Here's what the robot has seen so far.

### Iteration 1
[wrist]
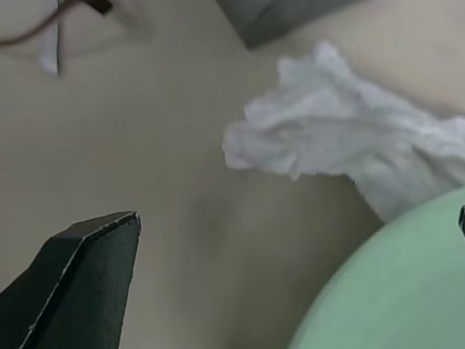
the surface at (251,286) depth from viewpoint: 16.0 centimetres
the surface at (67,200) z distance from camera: 15.9 centimetres

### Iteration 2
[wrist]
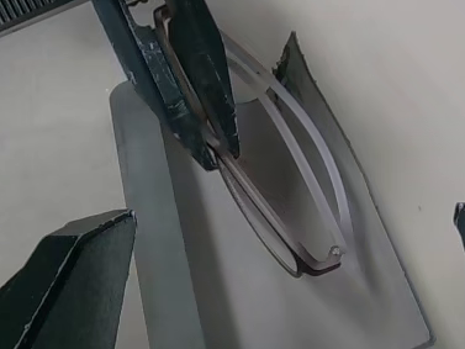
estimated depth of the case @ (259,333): 18.7 centimetres
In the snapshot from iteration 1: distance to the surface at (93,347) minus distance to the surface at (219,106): -9.3 centimetres
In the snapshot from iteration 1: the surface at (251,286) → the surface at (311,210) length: 3.3 centimetres
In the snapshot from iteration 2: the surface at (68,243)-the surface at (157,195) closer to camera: the surface at (68,243)
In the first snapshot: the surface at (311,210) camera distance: 16.9 centimetres
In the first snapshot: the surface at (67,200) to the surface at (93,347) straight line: 8.9 centimetres
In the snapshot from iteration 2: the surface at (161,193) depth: 19.7 centimetres
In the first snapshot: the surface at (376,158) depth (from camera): 16.5 centimetres
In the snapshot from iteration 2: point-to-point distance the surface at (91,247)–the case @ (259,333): 12.2 centimetres
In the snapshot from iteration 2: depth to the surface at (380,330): 18.8 centimetres
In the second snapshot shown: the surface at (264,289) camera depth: 19.6 centimetres
